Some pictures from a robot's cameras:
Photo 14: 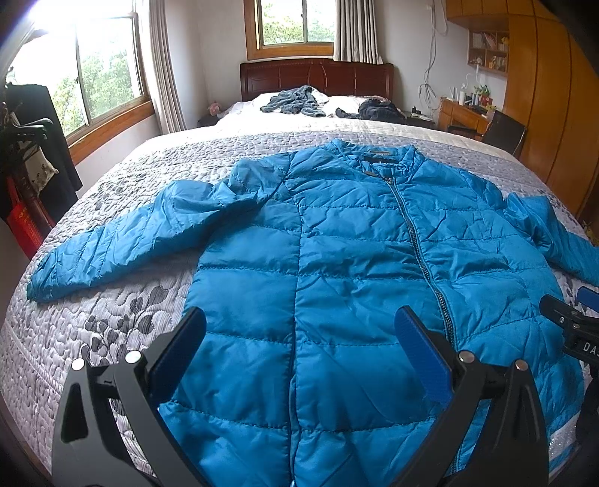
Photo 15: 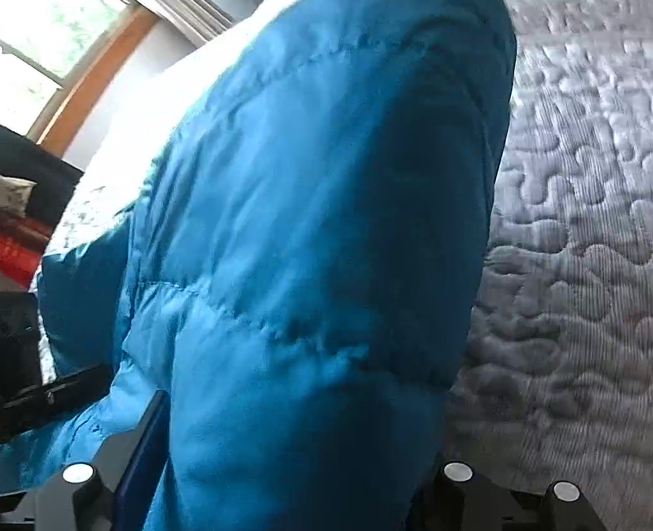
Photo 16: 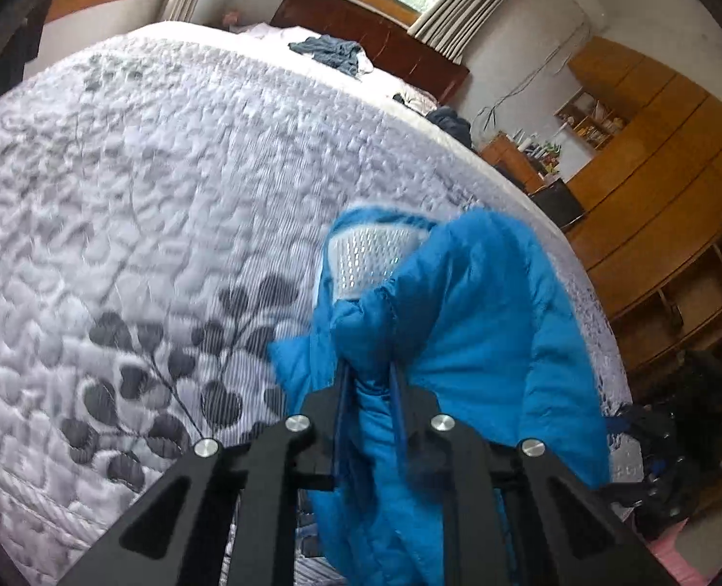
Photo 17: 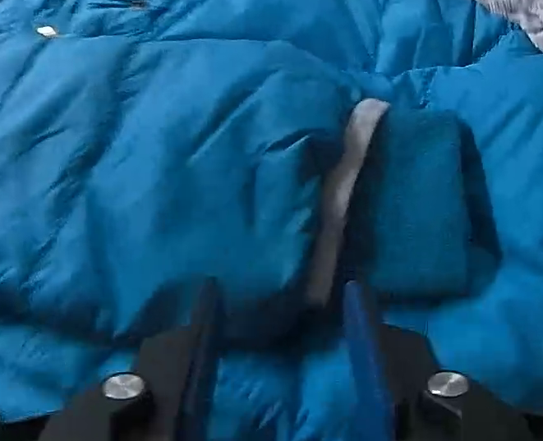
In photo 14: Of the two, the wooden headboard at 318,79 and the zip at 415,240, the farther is the wooden headboard.
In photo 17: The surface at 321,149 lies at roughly 16.2cm from the camera.
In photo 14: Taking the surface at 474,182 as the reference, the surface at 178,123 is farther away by 139.8cm.
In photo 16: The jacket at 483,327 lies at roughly 13.1cm from the camera.
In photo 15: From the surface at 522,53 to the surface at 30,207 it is 155.3cm.
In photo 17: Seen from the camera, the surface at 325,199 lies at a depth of 15.8cm.
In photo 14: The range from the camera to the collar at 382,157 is 37.8cm.
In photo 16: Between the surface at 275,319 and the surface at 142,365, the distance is 8.0cm.
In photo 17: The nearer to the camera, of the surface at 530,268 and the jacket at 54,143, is the surface at 530,268.
